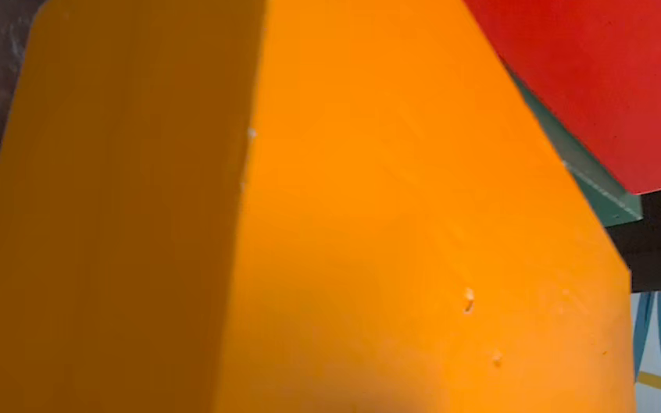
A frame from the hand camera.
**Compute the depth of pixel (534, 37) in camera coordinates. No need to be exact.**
The camera is 0.25 metres from pixel (534, 37).

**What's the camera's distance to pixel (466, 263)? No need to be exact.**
Approximately 0.14 metres.

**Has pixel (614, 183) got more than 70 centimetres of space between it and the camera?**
No.

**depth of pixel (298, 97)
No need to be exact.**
Its depth is about 0.10 metres.

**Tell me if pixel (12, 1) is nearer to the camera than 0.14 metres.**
No.

